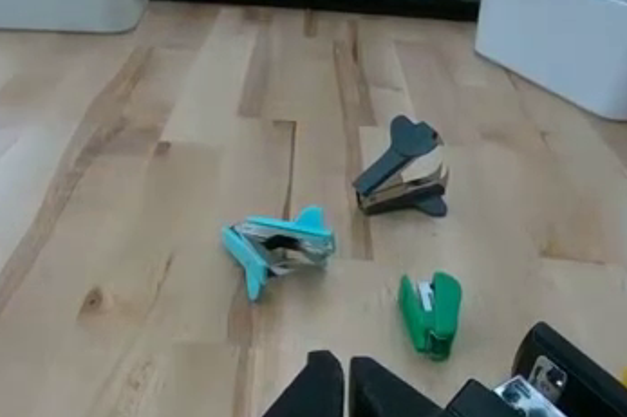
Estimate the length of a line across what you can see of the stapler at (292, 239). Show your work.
Real span ≈ 3.9 cm
Endpoints: (241, 263), (323, 226)
Apparent span = sqrt((323 - 241)^2 + (263 - 226)^2) = 90 px
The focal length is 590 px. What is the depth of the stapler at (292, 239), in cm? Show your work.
Depth = focal length * real span / apparent span = 590 * 3.9 / 90 = 25.6 cm
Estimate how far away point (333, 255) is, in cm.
26.0
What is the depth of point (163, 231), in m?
0.26
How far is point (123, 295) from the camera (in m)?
0.23
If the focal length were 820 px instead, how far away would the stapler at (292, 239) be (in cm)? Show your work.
Depth = focal length * real span / apparent span = 820 * 3.9 / 90 = 35.5 cm
